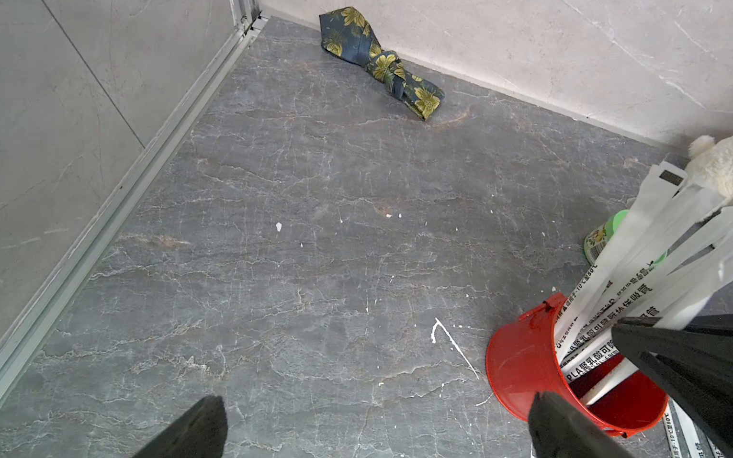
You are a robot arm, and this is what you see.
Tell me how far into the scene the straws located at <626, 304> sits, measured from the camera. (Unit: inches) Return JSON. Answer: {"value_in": 8.0}
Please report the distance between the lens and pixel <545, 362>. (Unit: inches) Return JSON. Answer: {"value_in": 9.6}
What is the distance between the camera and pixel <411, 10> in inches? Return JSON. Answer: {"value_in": 19.2}
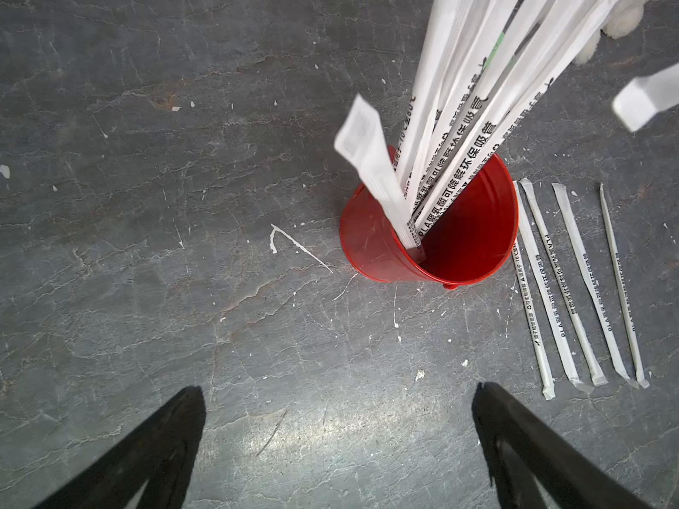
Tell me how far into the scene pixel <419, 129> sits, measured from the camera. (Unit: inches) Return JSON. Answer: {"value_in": 5.4}
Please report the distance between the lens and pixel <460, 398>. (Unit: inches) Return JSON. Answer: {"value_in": 11.5}
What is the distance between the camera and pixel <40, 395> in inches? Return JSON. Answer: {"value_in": 8.3}
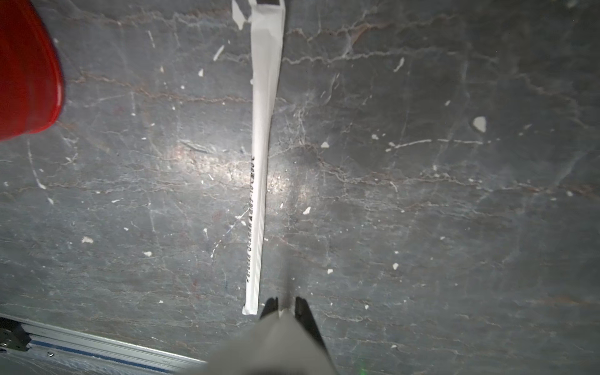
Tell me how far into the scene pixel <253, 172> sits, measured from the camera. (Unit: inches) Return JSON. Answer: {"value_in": 5.0}
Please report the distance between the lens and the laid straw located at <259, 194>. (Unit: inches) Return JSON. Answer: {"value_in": 5.2}
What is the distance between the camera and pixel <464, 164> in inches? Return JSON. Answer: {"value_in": 4.6}
